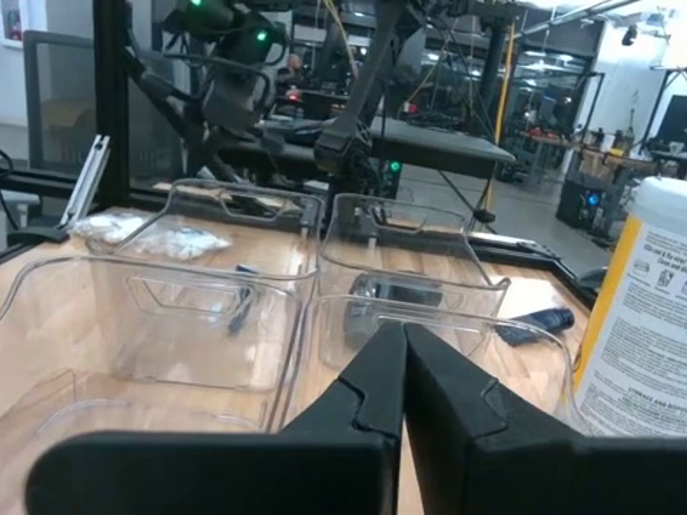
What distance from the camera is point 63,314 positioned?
1.440 ft

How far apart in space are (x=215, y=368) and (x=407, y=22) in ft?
1.921

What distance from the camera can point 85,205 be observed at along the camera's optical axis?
664 mm

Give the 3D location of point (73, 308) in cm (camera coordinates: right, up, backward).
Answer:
(-25.4, -4.8, -44.9)

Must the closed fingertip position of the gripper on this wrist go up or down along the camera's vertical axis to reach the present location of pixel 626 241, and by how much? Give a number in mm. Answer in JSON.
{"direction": "up", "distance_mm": 31}

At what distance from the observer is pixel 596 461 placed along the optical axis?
0.108ft

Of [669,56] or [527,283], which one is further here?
[669,56]

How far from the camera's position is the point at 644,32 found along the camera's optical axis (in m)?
4.717

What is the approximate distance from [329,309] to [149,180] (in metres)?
0.587

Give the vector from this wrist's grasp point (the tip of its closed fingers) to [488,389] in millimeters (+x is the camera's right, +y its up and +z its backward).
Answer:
(6, -1, 39)

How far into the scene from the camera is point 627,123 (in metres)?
4.893

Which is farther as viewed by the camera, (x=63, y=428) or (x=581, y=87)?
(x=581, y=87)

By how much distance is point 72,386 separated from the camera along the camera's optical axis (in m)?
0.349

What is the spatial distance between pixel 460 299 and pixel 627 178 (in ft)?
16.857

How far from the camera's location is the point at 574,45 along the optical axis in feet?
16.260

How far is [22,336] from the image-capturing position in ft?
1.306

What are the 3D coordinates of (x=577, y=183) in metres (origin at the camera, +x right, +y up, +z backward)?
(2.546, 0.801, -4.901)

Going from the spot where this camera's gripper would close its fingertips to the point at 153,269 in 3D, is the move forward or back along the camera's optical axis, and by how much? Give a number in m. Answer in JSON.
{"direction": "forward", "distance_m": 0.209}

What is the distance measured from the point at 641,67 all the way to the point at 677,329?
5.782 metres

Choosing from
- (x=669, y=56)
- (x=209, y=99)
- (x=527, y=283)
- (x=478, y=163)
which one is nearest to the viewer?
(x=209, y=99)

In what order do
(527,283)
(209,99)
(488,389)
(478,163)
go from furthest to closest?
(478,163) > (527,283) > (209,99) > (488,389)

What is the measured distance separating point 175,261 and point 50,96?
1.257 m

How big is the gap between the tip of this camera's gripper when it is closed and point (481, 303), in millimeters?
222

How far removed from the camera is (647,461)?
1.29 inches

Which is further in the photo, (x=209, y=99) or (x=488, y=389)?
(x=209, y=99)

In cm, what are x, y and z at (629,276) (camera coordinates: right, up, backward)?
(20.4, -1.4, -32.0)

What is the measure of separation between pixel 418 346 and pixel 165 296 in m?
0.279
